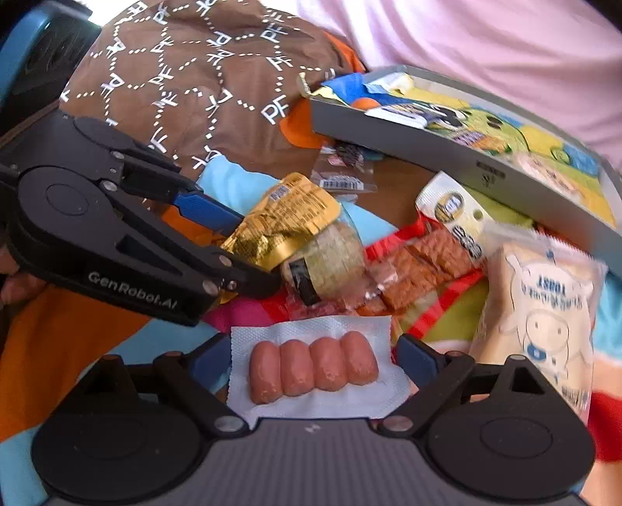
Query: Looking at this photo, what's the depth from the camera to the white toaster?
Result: no white toaster visible
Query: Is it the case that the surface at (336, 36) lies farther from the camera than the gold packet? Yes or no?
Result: yes
